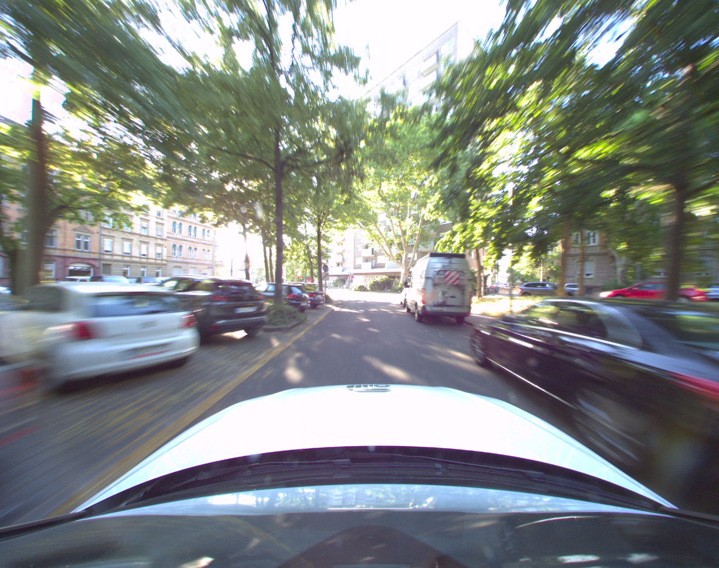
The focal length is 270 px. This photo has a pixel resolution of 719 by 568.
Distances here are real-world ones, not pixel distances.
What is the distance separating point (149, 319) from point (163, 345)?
45 cm

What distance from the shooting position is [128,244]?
41103mm

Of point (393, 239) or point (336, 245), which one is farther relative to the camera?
point (336, 245)

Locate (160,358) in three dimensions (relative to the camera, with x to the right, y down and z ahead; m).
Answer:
(-3.11, 1.15, 4.10)

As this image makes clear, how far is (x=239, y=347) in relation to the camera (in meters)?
6.36

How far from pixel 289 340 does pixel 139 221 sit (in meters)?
50.3

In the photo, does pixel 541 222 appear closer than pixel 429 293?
Yes

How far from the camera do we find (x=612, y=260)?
2847 centimetres

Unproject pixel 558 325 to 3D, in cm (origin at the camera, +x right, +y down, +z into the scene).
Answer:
(235, 52, 327)

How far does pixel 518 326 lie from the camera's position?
13.4ft

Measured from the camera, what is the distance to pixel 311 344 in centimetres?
685

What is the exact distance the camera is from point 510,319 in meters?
4.28

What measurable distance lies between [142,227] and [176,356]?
51990 mm

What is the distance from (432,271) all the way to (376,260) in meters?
44.7

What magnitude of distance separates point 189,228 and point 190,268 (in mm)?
7985

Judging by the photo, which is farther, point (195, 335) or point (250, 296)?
point (250, 296)

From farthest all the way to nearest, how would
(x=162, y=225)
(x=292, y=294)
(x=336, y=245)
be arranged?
(x=336, y=245)
(x=162, y=225)
(x=292, y=294)

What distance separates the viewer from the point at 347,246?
70765 mm

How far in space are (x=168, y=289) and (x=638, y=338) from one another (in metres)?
6.02

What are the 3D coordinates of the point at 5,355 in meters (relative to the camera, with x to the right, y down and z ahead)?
(-1.85, 0.37, 1.38)

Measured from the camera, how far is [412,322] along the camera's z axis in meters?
10.9

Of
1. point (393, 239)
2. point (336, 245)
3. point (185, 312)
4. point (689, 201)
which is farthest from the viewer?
point (336, 245)

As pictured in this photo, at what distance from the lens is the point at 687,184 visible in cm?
719
